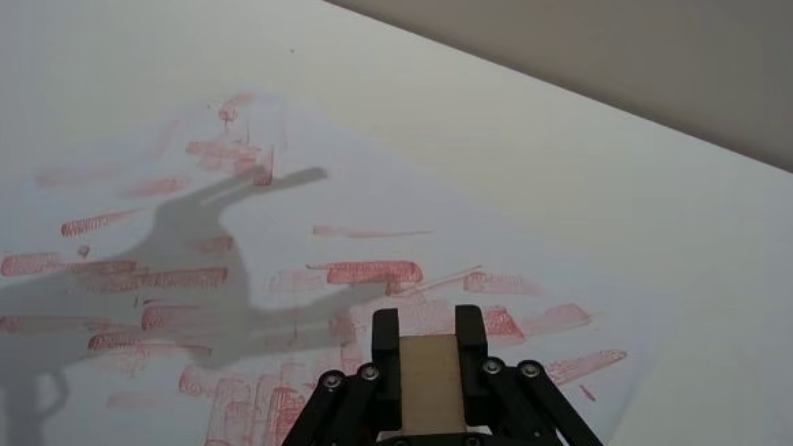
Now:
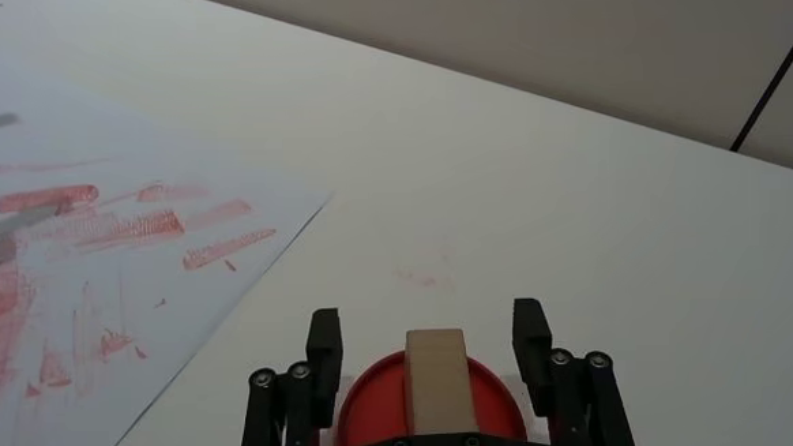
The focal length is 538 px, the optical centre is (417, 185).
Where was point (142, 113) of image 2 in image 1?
[445, 182]
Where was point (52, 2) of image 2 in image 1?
[333, 48]
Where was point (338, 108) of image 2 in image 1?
[650, 199]
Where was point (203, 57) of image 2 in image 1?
[490, 122]
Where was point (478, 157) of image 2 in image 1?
out of view
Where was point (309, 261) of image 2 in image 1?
[676, 401]
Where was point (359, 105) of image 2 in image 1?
[672, 198]
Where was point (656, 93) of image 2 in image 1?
out of view
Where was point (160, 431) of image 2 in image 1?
out of view
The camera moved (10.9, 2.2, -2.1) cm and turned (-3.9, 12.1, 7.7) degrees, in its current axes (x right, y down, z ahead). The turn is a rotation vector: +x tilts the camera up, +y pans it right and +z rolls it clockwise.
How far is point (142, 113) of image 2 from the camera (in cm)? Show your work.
Same point in image 1: (445, 182)
Lens distortion: small
With the camera's turn undone = (445, 182) rotated by (3.9, -12.1, -7.7) degrees = (328, 149)
Disparity in x = 328 − 142 = 186 px
Pixels from centre = 328 − 417 = -89 px
Depth = (focal length × move right − pixels from centre × move ahead) / disparity = (538 × 10.9 − (-89) × (-2.1)) / 186 = (5864.2 − 186.9) / 186 = 5677.3 / 186 = 30.5 cm
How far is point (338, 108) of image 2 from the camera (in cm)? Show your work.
Same point in image 1: (650, 199)
Lens distortion: small
With the camera's turn undone = (650, 199) rotated by (3.9, -12.1, -7.7) degrees = (523, 141)
Disparity in x = 523 − 338 = 185 px
Pixels from centre = 523 − 417 = 106 px
Depth = (focal length × move right − pixels from centre × move ahead) / disparity = (538 × 10.9 − 106 × (-2.1)) / 185 = (5864.2 − (-222.6)) / 185 = 6086.8 / 185 = 32.9 cm
